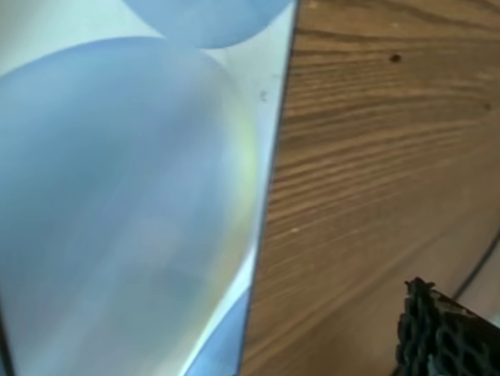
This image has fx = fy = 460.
(1) How big is the sideways gap from the hand to the phone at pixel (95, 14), and which way in cm?
Solution: 1.8 cm to the left
(2) From what the wrist cam shows, up or down to be dead-on the phone?
Solution: Up
